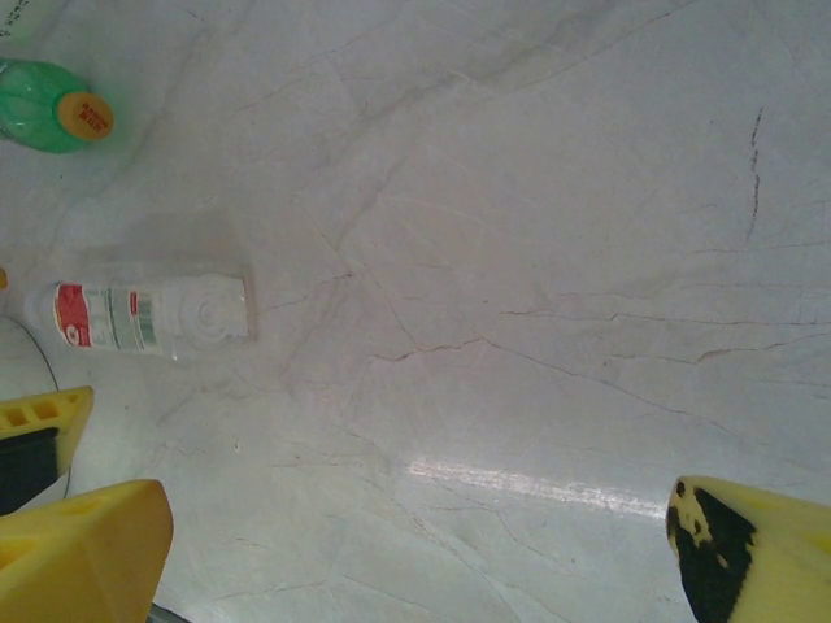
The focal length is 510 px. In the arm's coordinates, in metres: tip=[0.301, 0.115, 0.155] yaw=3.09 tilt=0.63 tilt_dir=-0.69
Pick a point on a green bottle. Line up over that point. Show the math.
Green bottle: at (49, 113)
Going straight down, the gripper lands at: (588, 363)
Error right in the image ≈ -0.346 m
Error up in the image ≈ 0.149 m
Image right, in the arm's axes = (cos(yaw), sin(yaw)) = (cos(3.09), sin(3.09)) = (-0.999, 0.052)
Image up, in the arm's axes = (-sin(yaw), cos(yaw)) = (-0.052, -0.999)
Move = error right × image right + error up × image up = -0.346 × (-0.999, 0.052) + 0.149 × (-0.052, -0.999) = (0.338, -0.167) m
New position = tip + move = (0.301, 0.115) + (0.338, -0.167) = (0.639, -0.052) m
Length of the move = √(0.338² + (-0.167)²) = 0.377 m
Already lined up (within 0.02 m)? 0.377 ≥ 0.02, so no
